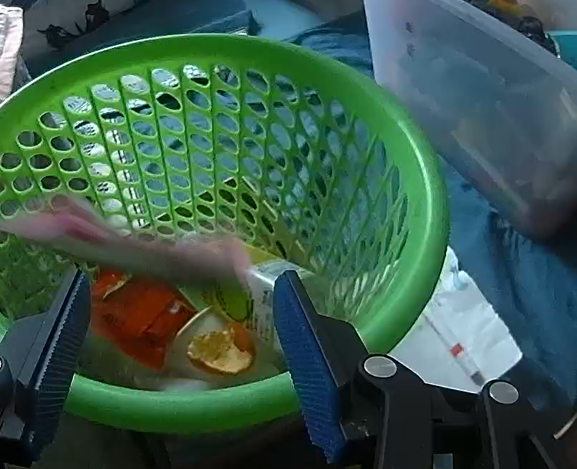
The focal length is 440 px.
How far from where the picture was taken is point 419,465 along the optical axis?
0.209 ft

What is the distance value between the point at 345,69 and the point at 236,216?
0.181 m

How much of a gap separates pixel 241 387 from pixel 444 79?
48.3 centimetres

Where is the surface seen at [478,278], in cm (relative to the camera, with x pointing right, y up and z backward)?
(22.6, -5.7, -48.6)

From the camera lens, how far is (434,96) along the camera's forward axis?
542 millimetres

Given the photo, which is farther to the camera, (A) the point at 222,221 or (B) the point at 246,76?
(A) the point at 222,221

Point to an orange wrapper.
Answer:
(142,312)

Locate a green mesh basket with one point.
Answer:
(178, 51)

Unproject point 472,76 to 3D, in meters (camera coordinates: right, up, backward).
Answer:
(0.222, 0.169, -0.460)

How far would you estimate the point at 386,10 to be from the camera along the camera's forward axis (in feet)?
1.728

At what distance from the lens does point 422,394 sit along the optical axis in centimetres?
7.9

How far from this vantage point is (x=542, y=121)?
0.402 metres

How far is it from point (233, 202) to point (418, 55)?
32.6 centimetres

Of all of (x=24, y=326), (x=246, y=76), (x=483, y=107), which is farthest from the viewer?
(x=483, y=107)

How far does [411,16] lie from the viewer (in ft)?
1.610

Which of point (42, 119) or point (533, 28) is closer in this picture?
point (42, 119)

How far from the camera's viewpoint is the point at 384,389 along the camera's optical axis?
3.16 inches

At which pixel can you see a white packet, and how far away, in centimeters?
(464,323), 46.2 centimeters

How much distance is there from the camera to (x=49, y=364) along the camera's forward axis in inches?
3.04

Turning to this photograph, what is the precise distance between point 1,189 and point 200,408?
186mm

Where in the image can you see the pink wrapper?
[121,240]
